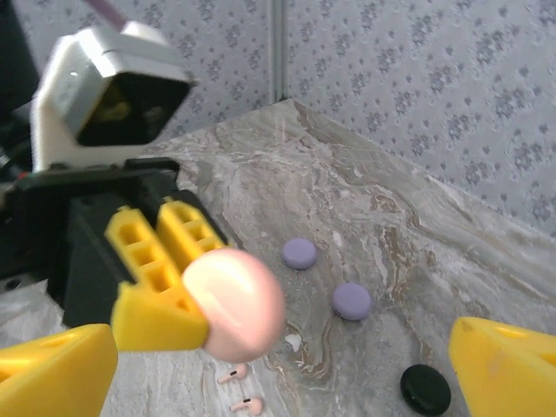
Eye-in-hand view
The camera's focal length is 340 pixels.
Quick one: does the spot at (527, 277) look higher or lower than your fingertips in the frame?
higher

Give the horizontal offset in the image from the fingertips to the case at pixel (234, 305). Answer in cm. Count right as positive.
-1.8

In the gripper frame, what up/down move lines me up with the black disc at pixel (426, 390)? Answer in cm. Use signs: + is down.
24.2

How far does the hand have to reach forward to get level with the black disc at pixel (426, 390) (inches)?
6.3

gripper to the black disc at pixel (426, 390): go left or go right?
right

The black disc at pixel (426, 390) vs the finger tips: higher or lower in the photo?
lower

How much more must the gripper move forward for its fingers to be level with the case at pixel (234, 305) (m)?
0.035

